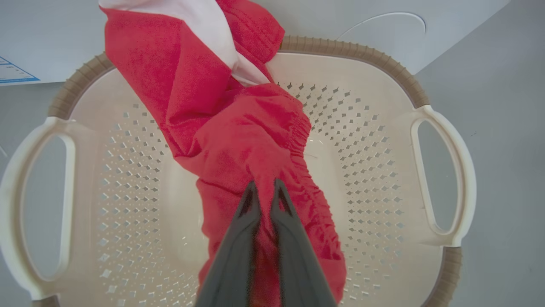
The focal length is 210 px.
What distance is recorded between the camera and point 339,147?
226mm

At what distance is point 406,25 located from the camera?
0.23m

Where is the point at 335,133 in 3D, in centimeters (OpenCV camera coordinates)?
(6.7, -3.5, 22.6)

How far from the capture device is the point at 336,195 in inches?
9.12

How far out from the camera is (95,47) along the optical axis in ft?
0.72

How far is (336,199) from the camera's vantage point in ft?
0.76

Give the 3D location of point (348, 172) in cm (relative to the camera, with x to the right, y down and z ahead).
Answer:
(7.9, 0.8, 21.9)

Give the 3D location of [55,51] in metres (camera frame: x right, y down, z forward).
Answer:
(-0.244, -0.128, 0.216)

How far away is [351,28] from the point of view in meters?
0.23

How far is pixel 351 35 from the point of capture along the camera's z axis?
0.24 meters

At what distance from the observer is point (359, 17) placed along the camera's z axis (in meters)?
0.22

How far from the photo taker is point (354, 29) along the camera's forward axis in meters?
0.23
